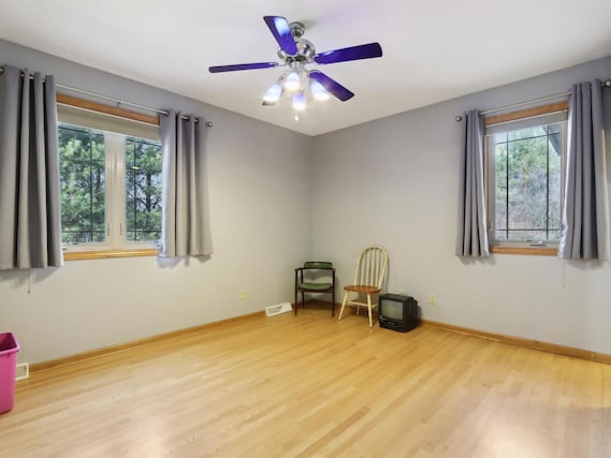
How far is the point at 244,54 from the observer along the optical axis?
274 cm

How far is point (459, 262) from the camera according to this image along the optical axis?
367 cm

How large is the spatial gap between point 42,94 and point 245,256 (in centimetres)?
253

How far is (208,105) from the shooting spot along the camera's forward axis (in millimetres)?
3829

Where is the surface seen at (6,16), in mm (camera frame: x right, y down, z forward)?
(-2033, -1446, 2223)

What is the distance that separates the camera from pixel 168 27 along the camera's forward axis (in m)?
2.36

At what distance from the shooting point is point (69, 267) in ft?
9.24

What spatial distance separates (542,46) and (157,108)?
11.4 ft

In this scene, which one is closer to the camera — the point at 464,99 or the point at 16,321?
the point at 16,321

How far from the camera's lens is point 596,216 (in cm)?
280

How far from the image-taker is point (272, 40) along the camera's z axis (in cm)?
254

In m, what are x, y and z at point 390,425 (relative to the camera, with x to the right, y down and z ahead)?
(0.49, 1.15, 1.94)

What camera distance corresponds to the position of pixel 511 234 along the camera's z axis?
3431 millimetres

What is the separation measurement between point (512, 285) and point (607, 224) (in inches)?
36.1

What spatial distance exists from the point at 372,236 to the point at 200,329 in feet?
7.95

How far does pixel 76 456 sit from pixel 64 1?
267 centimetres

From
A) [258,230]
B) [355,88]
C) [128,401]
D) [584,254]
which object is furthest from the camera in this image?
[258,230]

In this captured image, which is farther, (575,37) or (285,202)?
(285,202)

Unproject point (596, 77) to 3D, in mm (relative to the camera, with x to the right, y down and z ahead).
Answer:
(2455, -1278, 2835)

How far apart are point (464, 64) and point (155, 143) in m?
3.08

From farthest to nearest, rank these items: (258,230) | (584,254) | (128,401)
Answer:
(258,230) → (584,254) → (128,401)

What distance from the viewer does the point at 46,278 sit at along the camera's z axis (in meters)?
2.70

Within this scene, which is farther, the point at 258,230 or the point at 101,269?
the point at 258,230
